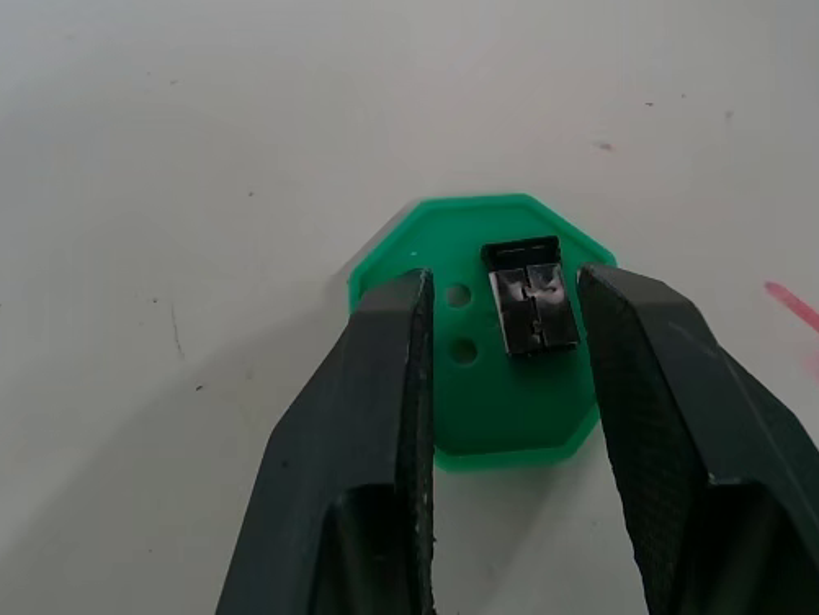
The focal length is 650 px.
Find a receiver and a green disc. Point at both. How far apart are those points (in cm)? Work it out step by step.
Receiver: pixel (528, 298), depth: about 10.6 cm
Green disc: pixel (479, 409), depth: about 10.0 cm
Gap in the image plane: about 1.8 cm
Depth gap = 10.6 - 10.0 = 0.6 cm
Distance = sqrt(gap in the image plane^2 + depth gap^2) = sqrt(1.8^2 + 0.6^2) = 1.9 cm
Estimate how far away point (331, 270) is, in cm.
11.3
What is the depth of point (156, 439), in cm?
10.1
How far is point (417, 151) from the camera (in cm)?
12.6
